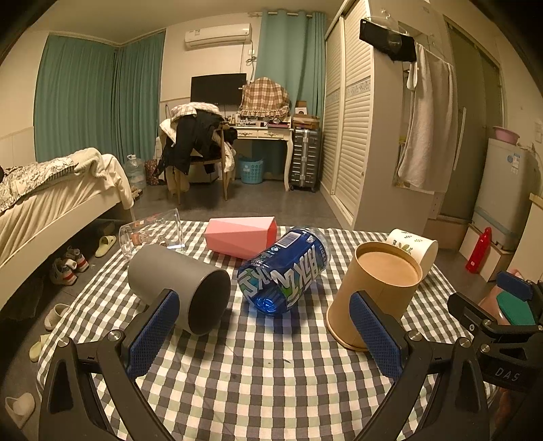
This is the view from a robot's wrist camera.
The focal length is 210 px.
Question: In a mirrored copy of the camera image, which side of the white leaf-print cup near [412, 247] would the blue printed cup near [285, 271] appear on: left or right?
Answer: right

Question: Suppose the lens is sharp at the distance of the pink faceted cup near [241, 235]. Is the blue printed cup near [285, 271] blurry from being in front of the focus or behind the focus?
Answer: in front of the focus

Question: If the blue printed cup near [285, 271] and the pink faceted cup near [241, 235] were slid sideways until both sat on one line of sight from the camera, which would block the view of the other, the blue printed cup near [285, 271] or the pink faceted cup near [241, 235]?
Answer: the blue printed cup

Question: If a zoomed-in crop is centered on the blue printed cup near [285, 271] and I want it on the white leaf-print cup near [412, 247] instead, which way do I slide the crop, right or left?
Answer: right

